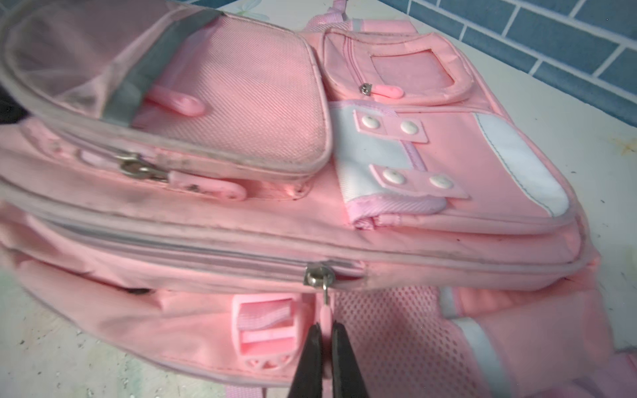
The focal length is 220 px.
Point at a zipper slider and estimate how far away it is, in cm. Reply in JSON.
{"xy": [392, 92], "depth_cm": 19.6}
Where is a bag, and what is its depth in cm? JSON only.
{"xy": [180, 209], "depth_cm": 9.4}
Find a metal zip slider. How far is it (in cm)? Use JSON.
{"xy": [136, 167], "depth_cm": 9.0}
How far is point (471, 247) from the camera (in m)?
0.12
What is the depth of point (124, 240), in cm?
8.9
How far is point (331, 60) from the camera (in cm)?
21.3
